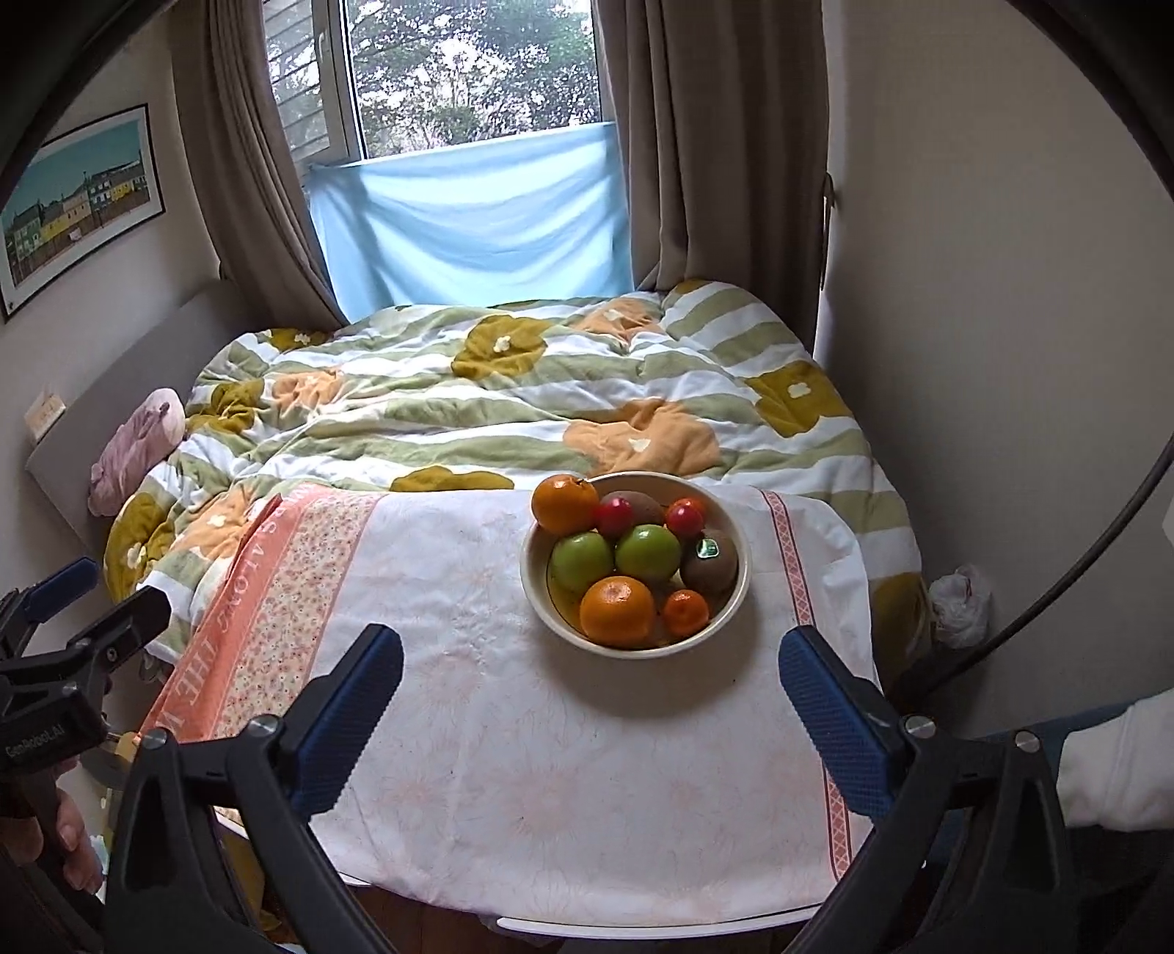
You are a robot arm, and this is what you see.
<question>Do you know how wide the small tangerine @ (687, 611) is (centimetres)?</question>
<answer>3.7 centimetres</answer>
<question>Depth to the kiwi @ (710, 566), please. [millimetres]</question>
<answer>355 millimetres</answer>
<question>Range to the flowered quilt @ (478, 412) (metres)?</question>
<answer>0.903 metres</answer>
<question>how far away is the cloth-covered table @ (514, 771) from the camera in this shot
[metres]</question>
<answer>0.288 metres</answer>
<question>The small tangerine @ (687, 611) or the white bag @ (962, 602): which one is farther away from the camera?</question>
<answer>the white bag</answer>
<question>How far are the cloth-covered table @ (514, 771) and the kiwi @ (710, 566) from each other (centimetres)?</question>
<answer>22.3 centimetres</answer>
